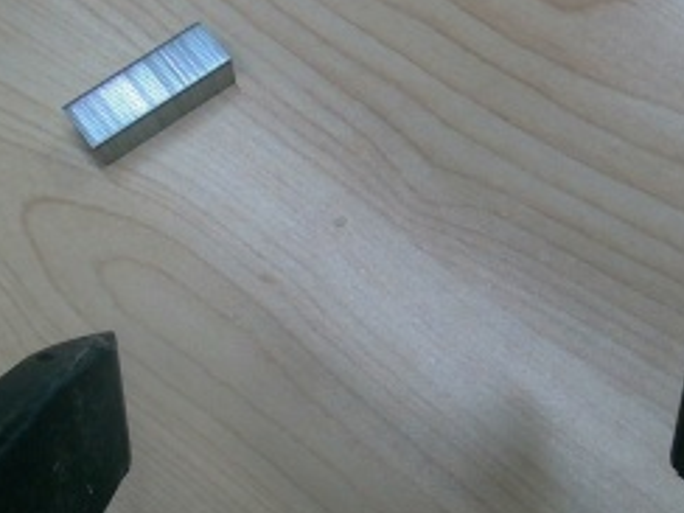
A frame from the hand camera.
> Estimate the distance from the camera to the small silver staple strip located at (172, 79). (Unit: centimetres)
About 13.2 cm
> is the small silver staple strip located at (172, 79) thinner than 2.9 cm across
Yes
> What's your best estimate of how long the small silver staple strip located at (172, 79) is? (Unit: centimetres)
About 3.6 cm
